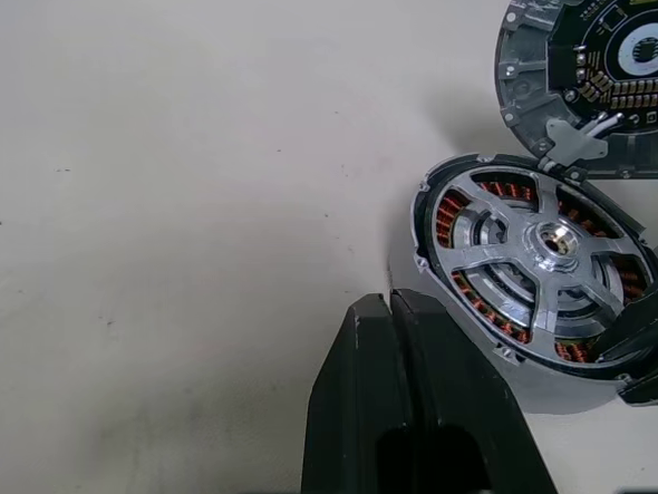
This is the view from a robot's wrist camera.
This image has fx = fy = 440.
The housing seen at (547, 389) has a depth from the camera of 12.2 centimetres.
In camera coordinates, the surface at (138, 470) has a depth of 10.3 centimetres.
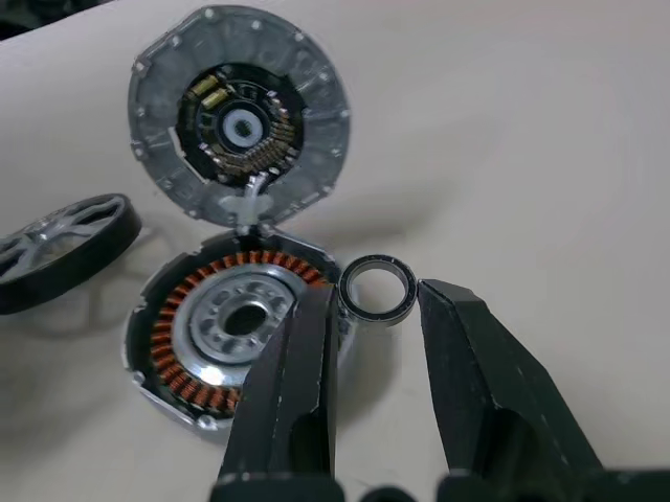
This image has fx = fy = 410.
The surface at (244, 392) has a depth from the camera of 6.6 centimetres.
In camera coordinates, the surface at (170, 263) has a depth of 18.4 centimetres.
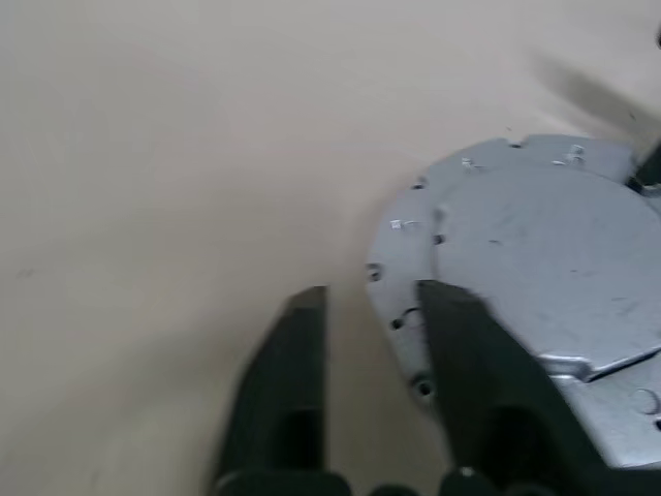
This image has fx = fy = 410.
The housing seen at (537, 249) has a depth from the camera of 10.8 centimetres.
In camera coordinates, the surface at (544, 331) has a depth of 9.5 centimetres.
